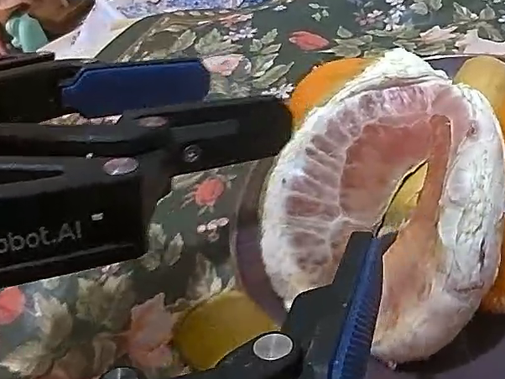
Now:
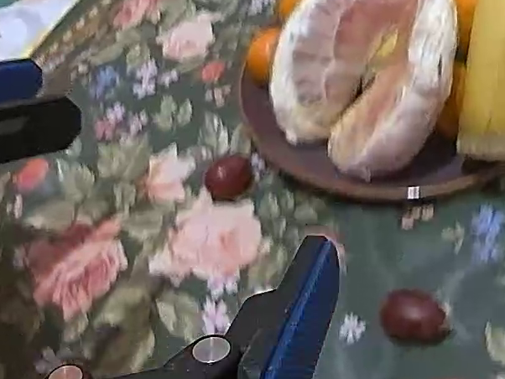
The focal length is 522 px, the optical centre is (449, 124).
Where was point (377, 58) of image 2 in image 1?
[398, 206]
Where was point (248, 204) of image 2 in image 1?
out of view
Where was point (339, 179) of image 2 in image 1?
hidden
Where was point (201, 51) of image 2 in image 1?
hidden
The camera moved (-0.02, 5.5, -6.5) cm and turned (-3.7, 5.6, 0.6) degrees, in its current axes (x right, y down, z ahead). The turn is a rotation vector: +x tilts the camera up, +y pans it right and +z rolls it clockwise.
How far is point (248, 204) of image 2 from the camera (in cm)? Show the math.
Same point in image 1: out of view, so can't triangulate
Estimated depth ≈ 23.8 cm
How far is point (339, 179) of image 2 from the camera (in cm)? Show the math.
Same point in image 1: hidden, so can't triangulate
Estimated depth ≈ 23.6 cm
